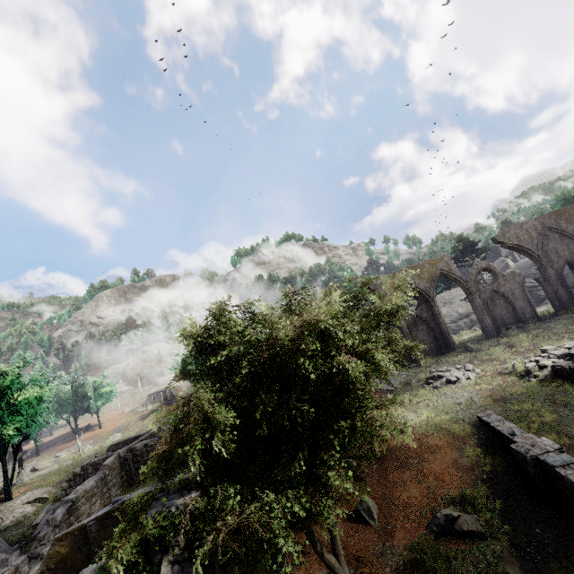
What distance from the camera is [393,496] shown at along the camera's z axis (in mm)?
12641

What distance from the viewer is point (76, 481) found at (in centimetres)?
2073

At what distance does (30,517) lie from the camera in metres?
19.4

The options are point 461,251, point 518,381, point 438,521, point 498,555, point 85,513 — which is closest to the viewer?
point 498,555

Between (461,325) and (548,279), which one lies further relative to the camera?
(461,325)

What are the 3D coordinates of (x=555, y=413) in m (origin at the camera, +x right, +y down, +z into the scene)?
(13.59, 6.42, 14.52)

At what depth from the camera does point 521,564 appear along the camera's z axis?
8578mm

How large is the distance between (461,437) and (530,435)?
3.72m

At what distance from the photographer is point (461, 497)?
11.5 metres

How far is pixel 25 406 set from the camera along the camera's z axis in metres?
24.3

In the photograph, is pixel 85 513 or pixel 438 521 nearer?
pixel 438 521

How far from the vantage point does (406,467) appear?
14203 millimetres

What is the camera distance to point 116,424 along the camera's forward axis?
52844 mm

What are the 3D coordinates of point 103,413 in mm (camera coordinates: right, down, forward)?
(-42498, 29198, 66500)

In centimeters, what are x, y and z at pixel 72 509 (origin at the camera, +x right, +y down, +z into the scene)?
(-1151, 1195, 1538)

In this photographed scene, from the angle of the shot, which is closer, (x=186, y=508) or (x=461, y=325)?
(x=186, y=508)

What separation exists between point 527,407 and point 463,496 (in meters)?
7.50

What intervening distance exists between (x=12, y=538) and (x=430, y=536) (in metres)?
24.0

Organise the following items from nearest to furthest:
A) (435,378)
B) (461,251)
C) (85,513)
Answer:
(85,513)
(435,378)
(461,251)

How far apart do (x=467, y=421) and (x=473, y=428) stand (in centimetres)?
72

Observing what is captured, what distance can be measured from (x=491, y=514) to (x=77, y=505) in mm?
20060

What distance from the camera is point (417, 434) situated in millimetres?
16609

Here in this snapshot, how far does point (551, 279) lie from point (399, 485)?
2877 centimetres
